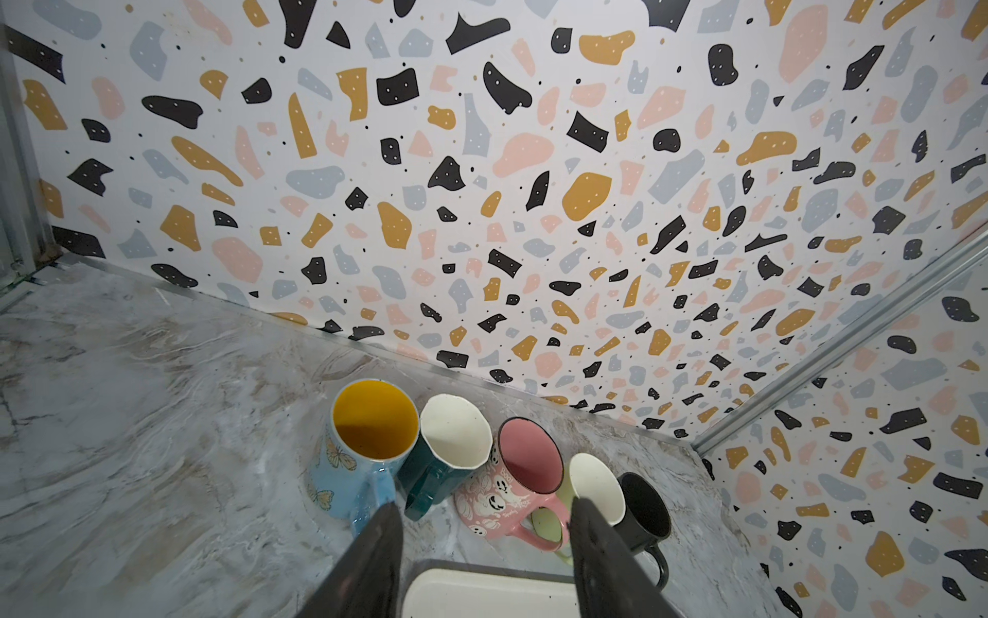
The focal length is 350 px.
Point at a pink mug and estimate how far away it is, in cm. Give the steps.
Position in the image: (512, 485)
Endpoints: (497, 537), (558, 449)
Apparent size = √((558 − 497)² + (537 − 449)²) = 107 px
Physical size ≈ 11.9 cm
Depth = focal length × physical size ÷ apparent size = 350 × 11.9 ÷ 107 = 38.9 cm
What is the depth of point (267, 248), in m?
0.450
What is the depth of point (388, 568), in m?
0.081
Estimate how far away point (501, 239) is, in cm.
48.3
